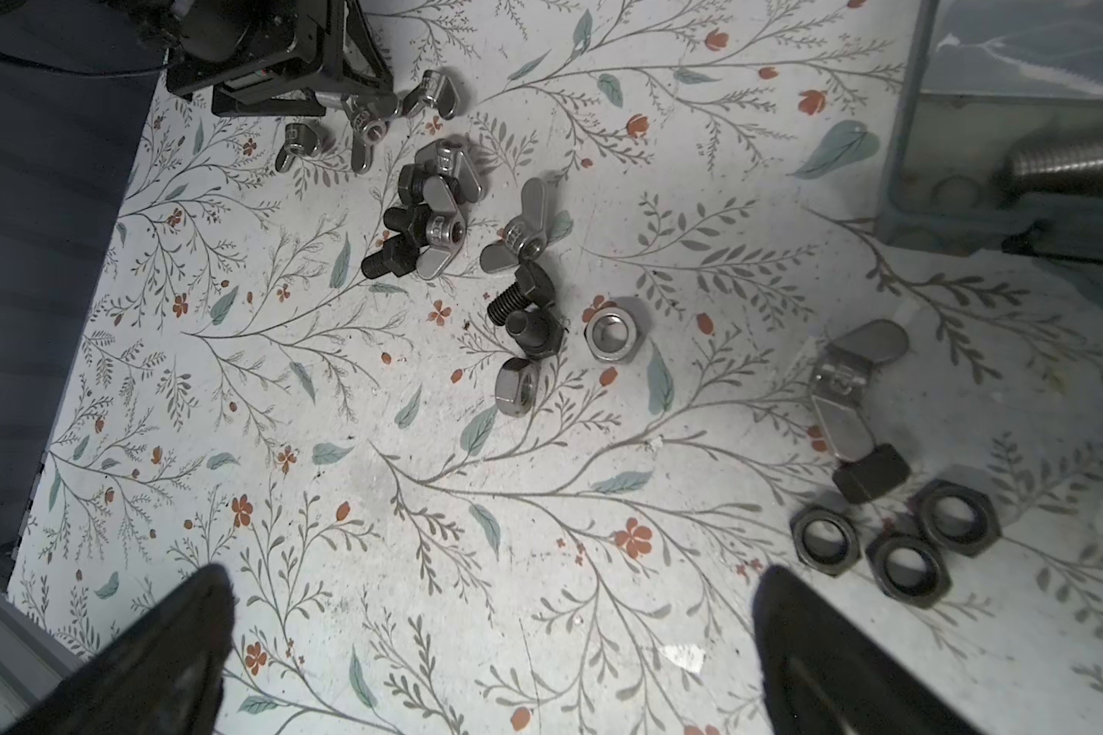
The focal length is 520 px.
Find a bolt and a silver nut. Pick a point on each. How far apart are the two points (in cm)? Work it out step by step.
Bolt: pixel (533, 292), depth ≈ 25.5 cm
Silver nut: pixel (518, 372), depth ≈ 24.5 cm
Gap across the image ≈ 3.6 cm
Depth gap = 25.5 − 24.5 = 1.0 cm
Straight-line distance = √(gap across the image² + depth gap²) = √(3.6² + 1.0²) = 3.7 cm
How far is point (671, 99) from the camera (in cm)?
26.6
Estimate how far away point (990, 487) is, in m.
0.182
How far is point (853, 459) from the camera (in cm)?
18.8
